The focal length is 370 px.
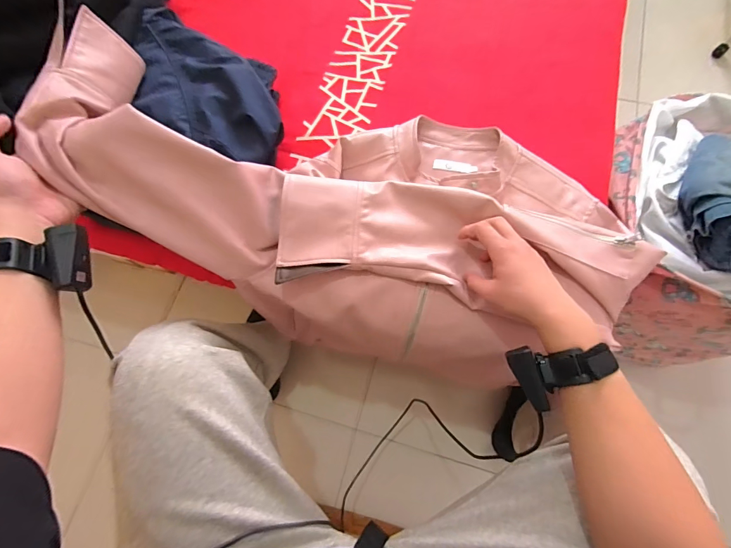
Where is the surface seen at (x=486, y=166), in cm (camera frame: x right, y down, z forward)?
(19.3, -17.1, 57.6)

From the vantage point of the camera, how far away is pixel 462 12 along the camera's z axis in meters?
0.68

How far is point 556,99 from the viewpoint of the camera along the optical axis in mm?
617

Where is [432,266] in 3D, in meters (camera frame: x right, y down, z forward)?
(0.092, -0.011, 0.493)

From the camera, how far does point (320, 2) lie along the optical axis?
0.75 metres

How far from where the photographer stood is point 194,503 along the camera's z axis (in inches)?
16.79

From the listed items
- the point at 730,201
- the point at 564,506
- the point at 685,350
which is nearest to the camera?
the point at 564,506

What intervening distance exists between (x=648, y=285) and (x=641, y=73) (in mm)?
949

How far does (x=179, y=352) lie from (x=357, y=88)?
0.53 metres

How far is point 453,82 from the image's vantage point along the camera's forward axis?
0.64 metres

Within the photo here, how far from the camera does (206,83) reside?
595mm

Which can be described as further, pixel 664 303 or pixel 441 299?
pixel 664 303

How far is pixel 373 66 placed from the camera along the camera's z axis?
2.232 feet

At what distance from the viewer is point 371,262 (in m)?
0.51

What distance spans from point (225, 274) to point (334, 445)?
609mm

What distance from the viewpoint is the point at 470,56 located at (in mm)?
649

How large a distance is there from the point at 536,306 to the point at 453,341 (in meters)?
0.16

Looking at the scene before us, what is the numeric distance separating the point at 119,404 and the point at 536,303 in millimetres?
485

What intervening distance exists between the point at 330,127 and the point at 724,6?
156.7 centimetres

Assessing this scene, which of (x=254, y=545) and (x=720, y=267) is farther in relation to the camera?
(x=720, y=267)

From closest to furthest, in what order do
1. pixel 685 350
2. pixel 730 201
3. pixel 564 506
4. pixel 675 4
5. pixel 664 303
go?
1. pixel 564 506
2. pixel 730 201
3. pixel 664 303
4. pixel 685 350
5. pixel 675 4

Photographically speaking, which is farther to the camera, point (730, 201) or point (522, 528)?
point (730, 201)

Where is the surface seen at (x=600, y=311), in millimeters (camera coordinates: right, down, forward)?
(312, 49, 479)
